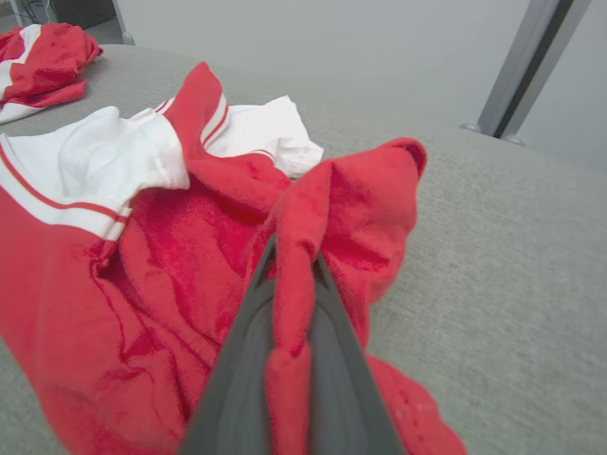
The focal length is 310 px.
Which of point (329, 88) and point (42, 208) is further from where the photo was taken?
point (329, 88)

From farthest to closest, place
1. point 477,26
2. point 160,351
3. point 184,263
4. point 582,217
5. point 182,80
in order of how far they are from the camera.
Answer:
point 477,26 > point 182,80 > point 582,217 > point 184,263 > point 160,351

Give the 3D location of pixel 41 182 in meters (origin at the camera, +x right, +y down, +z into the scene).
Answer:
(-0.163, -0.028, 0.181)

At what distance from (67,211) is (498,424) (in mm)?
205

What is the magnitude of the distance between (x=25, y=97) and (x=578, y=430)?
0.433 meters

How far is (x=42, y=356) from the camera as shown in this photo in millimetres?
99

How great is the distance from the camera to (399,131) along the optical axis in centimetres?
26.7

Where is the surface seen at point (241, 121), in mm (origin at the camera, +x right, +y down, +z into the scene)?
(-50, -86, 245)

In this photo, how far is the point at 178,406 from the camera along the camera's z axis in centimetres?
9.6

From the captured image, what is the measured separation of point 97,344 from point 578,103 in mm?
607

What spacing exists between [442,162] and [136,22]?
954 mm

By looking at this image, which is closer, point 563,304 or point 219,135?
point 563,304

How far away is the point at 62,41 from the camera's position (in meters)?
0.307

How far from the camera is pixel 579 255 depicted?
16.9 centimetres

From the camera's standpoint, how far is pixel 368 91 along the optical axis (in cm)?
58.1

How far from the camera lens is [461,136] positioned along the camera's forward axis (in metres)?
0.269

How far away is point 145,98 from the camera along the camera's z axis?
283 millimetres

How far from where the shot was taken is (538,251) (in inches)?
6.67

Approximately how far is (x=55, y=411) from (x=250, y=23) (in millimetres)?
720

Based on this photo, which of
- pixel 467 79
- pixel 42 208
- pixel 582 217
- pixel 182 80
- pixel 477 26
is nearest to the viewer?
pixel 42 208

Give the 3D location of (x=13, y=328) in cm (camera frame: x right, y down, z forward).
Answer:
(-12.2, 4.3, 12.2)

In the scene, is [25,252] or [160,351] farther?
[25,252]

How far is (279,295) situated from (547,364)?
12.5 centimetres
